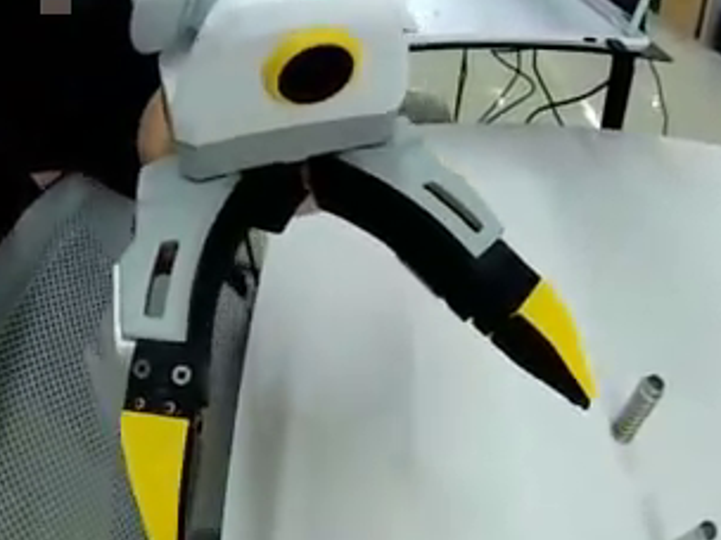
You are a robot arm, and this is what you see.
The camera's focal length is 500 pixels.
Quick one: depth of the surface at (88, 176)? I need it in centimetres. That's 27.6 cm.
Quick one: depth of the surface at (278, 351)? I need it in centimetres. That's 35.2 cm.
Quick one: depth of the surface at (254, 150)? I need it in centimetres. That's 15.8 cm.
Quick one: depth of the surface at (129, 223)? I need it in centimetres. That's 30.1 cm.
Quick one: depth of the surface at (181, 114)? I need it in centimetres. That's 13.9 cm.
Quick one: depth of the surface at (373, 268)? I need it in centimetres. That's 40.5 cm.
